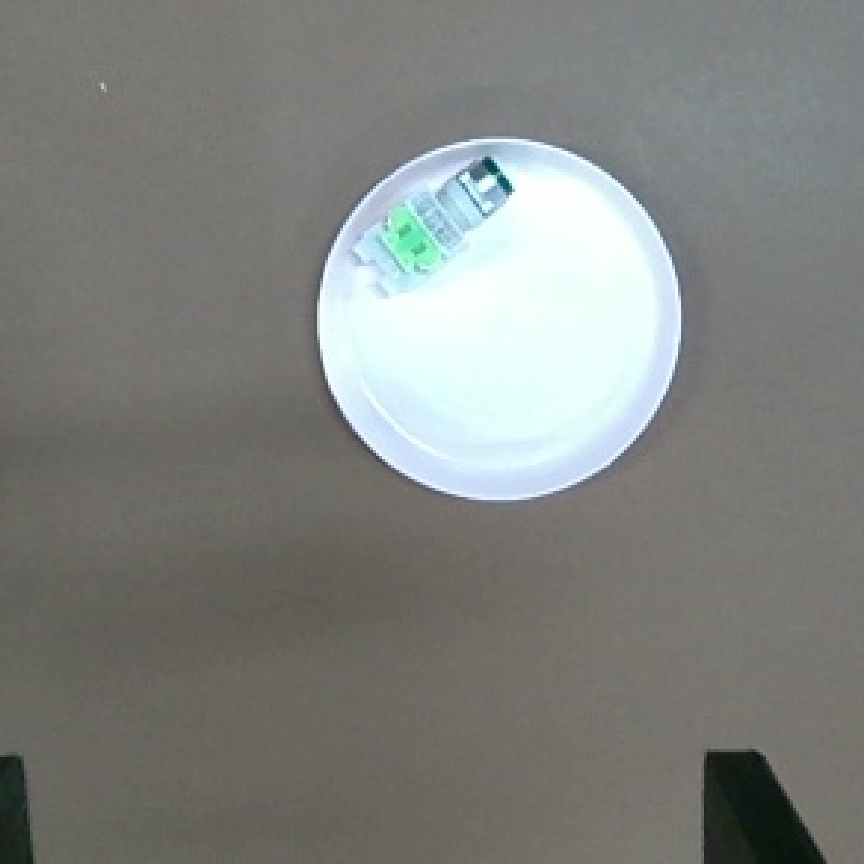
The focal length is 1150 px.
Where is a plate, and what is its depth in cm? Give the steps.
Location: (498, 380)
Edges: (318, 319), (679, 319)
Size in the image = 679 - 318 = 361 px
Actual size ≈ 18.5 cm
Distance = focal length * actual size / size in the image = 1150 * 18.5 / 361 = 58.9 cm
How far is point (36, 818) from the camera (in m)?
0.632
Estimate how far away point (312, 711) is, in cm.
62.1
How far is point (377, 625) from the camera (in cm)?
61.6
